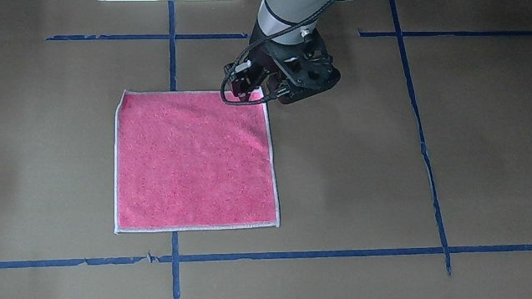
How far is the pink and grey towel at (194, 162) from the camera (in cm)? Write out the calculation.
Edges: (114, 162), (275, 162)
Real size ~ 24.9 cm
Size in pixels = 275 - 114 = 161 px
Focal length ~ 580 px
Distance = focal length * real size / size in pixels = 580 * 24.9 / 161 = 89.7 cm
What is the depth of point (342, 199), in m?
0.887
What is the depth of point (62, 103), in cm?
93.1
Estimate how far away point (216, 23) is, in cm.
101.3
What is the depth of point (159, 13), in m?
1.013
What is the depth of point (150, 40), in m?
0.989
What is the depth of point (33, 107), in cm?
92.4
